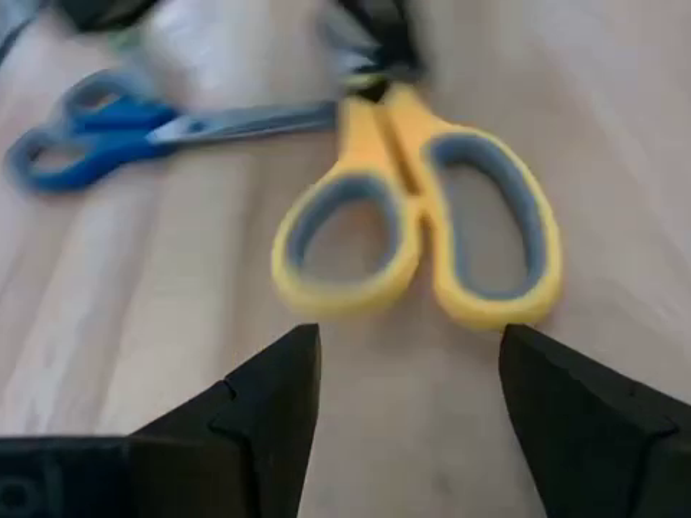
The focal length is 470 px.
Estimate the distance between the camera and the surface at (606,52).

0.148 meters

What depth does the camera see the surface at (409,482) at?

0.103 meters

How much farther into the scene does the surface at (471,108) lie than the surface at (498,494)?

0.061 meters

In this photo, does the surface at (236,331) lie less than 0.3 meters from the point the shot was taken from? Reply YES or NO.

YES

Depth to the surface at (654,33), please.

0.145 meters

